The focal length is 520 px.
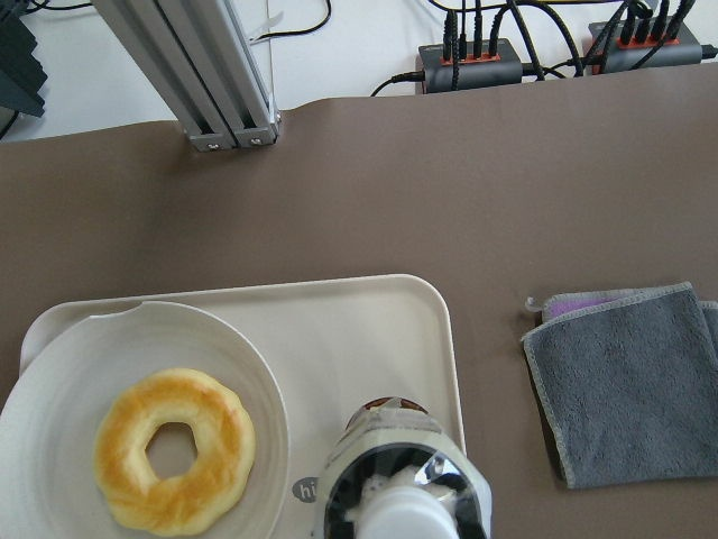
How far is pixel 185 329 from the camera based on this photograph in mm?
362

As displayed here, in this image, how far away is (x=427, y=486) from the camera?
0.600ft

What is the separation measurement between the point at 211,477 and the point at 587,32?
20.71 inches

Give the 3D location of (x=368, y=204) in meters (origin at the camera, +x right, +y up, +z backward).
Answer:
(0.006, 0.048, -0.395)

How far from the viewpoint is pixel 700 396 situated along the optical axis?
1.124ft

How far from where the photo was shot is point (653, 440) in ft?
1.109

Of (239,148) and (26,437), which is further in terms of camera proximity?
(239,148)

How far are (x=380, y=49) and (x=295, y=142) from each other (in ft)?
0.648

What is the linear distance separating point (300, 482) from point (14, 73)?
46.3cm

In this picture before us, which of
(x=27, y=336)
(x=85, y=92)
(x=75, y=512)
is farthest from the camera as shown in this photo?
(x=85, y=92)

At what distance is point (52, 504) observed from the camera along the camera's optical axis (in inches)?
13.70

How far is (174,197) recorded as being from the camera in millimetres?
404

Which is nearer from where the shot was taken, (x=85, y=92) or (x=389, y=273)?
(x=389, y=273)

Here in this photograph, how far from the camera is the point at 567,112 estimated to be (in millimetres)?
405

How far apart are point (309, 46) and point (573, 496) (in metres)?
0.479

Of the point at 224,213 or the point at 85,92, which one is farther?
the point at 85,92

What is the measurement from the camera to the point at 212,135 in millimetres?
390

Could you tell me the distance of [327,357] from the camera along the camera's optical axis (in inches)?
14.50

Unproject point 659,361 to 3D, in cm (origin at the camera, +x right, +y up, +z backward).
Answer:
(20.2, -6.3, -35.0)

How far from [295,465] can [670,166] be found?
35.1 centimetres

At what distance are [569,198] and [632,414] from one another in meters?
0.158

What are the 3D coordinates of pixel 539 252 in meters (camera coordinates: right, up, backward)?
(0.131, 0.012, -0.381)

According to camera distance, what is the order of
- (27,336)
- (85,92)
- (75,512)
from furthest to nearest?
1. (85,92)
2. (27,336)
3. (75,512)
